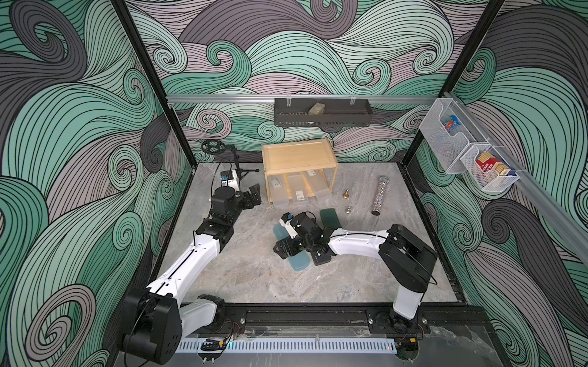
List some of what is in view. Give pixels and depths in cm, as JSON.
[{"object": "beige block in tray", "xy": [318, 108], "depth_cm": 92.8}, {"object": "blue red packet", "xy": [451, 124], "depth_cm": 85.2}, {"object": "black base rail", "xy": [443, 319], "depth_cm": 76.1}, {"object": "black mini tripod stand", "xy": [211, 146], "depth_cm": 95.0}, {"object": "red box of sticks", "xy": [487, 161], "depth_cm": 67.5}, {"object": "white slotted cable duct", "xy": [386, 346], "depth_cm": 70.4}]
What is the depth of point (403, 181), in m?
1.171
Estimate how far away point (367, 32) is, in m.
0.797
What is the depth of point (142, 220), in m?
0.853
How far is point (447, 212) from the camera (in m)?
0.958
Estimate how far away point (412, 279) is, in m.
0.468
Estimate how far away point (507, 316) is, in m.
0.695
